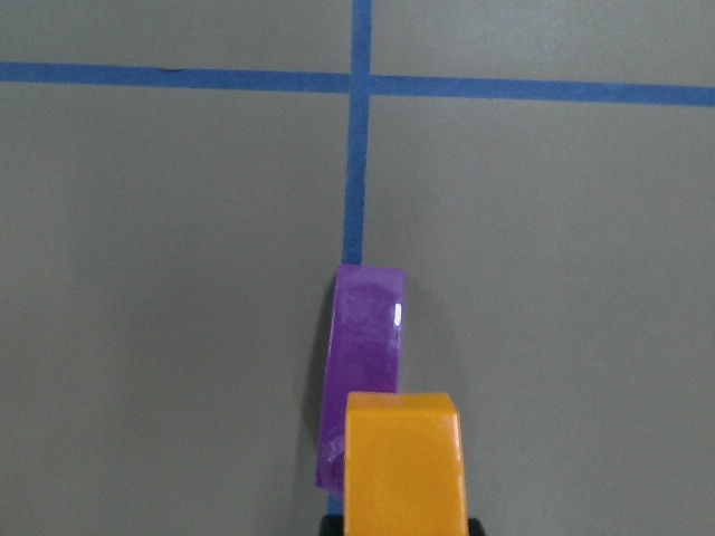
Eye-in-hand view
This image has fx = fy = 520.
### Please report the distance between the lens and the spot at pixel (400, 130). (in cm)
25.8 cm

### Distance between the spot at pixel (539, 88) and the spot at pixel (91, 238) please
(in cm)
23.5 cm

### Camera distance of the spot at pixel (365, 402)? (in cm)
16.2 cm

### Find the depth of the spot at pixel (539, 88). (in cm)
25.8 cm

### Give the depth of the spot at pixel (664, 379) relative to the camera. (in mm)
251 mm

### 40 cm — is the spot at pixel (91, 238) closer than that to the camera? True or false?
true

